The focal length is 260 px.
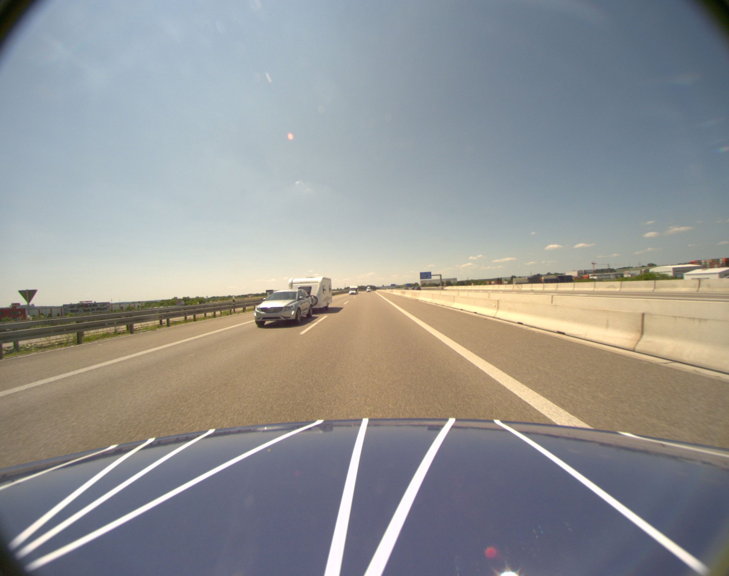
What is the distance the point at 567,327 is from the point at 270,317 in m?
10.5

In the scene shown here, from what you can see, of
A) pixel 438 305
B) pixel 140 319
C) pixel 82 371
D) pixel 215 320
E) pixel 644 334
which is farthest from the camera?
pixel 438 305

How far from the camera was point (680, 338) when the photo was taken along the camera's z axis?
4541 mm

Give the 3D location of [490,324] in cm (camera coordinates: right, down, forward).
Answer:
(497, 136, 1018)

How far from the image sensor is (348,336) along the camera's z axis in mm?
8868

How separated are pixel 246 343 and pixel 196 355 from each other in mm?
1587

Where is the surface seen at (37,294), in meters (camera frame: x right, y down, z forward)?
(-25.42, 0.32, 19.81)

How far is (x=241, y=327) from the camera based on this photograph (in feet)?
40.0

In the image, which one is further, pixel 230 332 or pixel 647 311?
pixel 230 332

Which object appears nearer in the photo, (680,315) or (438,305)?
(680,315)

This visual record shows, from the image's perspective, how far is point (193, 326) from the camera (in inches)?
533

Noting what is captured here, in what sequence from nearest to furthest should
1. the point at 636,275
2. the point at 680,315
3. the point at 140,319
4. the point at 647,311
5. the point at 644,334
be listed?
1. the point at 644,334
2. the point at 680,315
3. the point at 647,311
4. the point at 140,319
5. the point at 636,275

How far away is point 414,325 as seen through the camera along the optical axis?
10.8 m

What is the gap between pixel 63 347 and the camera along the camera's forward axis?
968cm

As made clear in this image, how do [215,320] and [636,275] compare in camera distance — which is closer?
[215,320]

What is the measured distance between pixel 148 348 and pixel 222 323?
6340mm

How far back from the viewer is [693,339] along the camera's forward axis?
4.38 meters

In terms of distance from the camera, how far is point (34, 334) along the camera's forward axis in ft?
25.5

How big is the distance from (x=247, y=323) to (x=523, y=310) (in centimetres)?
1307

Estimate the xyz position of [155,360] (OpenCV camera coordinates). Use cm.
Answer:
(-554, 183, 675)

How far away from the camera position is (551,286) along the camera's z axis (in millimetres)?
41547

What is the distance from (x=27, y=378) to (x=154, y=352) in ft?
7.65

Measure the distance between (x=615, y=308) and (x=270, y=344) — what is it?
11.2 metres
